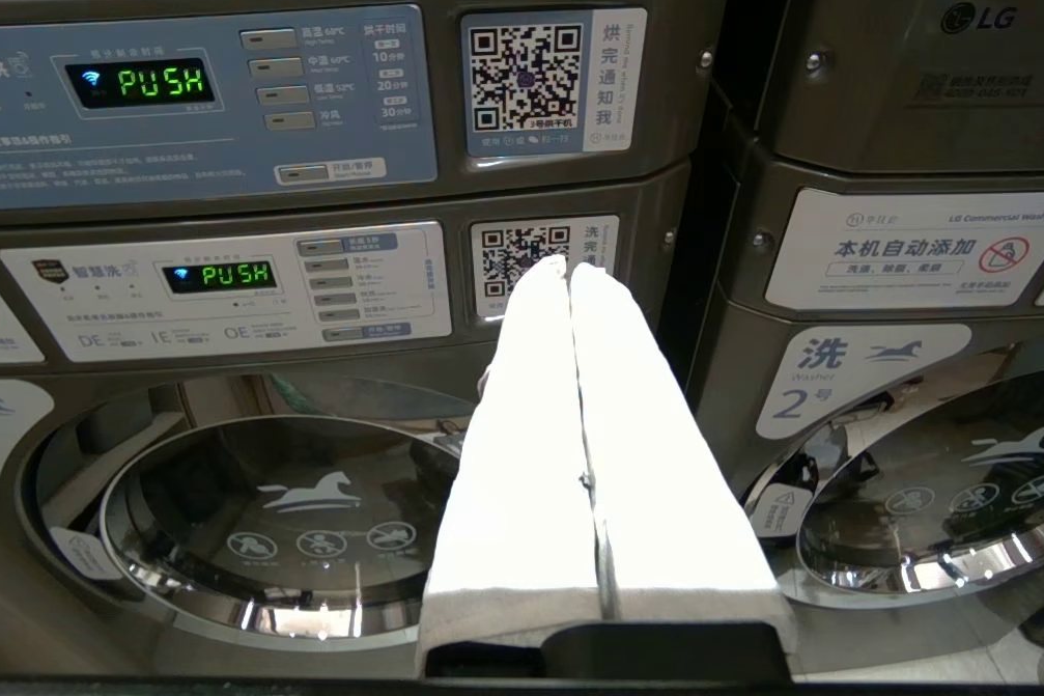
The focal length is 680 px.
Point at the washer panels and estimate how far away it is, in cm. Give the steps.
Location: (226, 287)
Edges: (35, 307), (446, 280)
Span in the image = √((446 − 35)² + (307 − 280)²) = 412 px
Real span ≈ 28.8 cm
Distance = focal length × real span ÷ span in the image = 680 × 28.8 ÷ 412 = 47.5 cm
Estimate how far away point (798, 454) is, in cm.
69.3
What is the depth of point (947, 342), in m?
0.570
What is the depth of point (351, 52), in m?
0.361
